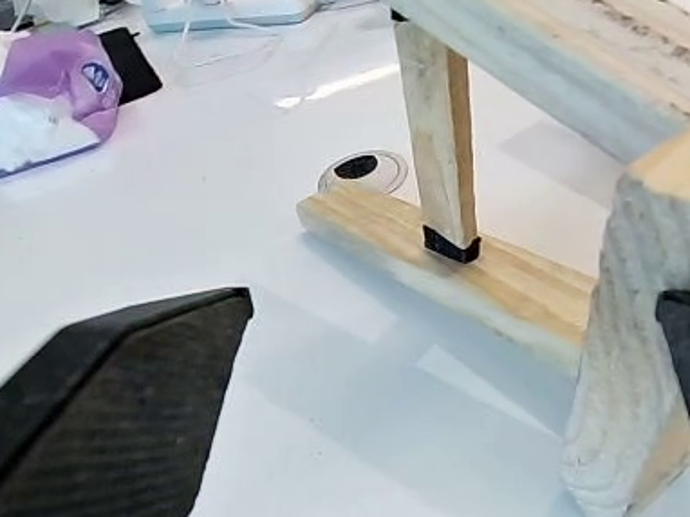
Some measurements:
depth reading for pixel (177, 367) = 8.3 cm.
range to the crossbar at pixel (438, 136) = 18.4 cm.
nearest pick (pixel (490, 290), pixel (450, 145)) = Pixel (450, 145).
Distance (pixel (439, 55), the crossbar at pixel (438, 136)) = 3.2 cm.
